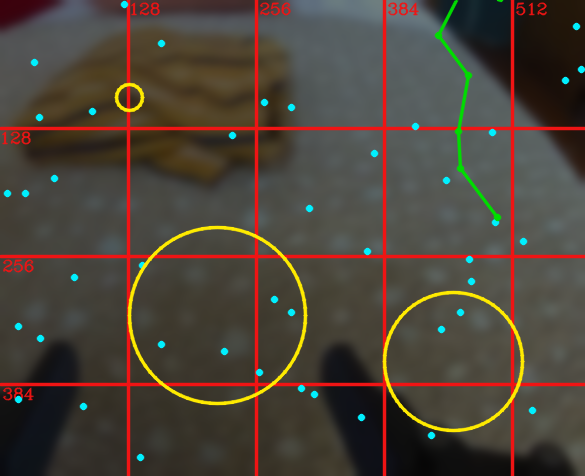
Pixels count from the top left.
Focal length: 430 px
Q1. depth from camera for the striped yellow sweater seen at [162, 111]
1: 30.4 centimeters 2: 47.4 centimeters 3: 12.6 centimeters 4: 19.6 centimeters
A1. 1

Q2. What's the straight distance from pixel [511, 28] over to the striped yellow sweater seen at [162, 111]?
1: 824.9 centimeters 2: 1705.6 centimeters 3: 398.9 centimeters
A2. 3

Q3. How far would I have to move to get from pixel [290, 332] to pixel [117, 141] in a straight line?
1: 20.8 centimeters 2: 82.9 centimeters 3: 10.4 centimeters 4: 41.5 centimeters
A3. 1

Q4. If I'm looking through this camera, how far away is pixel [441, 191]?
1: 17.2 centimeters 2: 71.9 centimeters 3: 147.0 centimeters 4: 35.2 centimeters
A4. 4

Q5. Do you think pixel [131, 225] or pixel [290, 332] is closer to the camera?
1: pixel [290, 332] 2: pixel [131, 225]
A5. 1

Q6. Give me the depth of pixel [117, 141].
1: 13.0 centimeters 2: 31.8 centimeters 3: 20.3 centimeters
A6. 2

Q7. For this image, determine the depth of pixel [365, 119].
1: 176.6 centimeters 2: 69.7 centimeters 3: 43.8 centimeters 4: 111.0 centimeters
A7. 3

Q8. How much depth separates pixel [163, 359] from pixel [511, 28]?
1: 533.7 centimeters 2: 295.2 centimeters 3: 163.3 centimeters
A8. 2

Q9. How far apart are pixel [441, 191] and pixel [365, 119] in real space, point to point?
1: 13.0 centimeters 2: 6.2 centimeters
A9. 1

